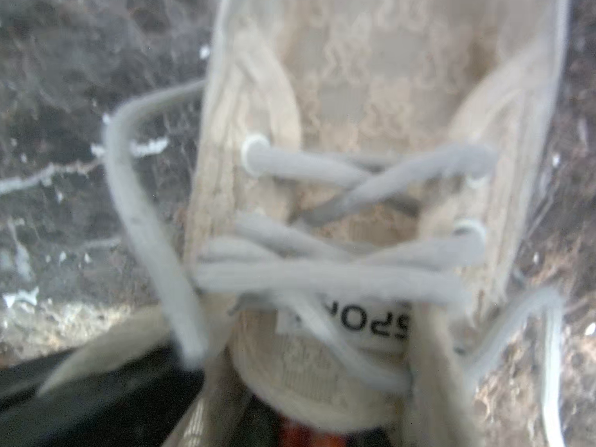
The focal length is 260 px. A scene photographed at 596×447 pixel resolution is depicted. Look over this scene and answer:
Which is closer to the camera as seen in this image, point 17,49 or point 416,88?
point 416,88

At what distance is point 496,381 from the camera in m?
0.114

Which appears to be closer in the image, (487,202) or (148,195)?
(487,202)

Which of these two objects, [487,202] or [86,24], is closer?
[487,202]

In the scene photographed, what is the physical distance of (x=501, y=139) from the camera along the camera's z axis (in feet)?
0.198

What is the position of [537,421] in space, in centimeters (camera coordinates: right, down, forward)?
(10.9, 8.4, 11.4)

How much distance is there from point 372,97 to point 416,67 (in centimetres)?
1.3

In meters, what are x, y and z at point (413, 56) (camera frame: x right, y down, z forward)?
(0.031, -0.041, 0.070)

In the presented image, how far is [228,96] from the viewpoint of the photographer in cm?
6.6

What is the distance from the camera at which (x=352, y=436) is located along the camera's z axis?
6.3cm

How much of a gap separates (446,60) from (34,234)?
17.5 centimetres

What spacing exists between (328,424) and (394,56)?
90 mm

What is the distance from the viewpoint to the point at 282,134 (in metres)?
0.064

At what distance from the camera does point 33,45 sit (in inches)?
4.56

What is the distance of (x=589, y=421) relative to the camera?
4.40 inches

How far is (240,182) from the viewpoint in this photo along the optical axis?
65mm

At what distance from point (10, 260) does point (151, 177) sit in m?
0.080

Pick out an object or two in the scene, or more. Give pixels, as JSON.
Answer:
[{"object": "tongue", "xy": [320, 363]}]
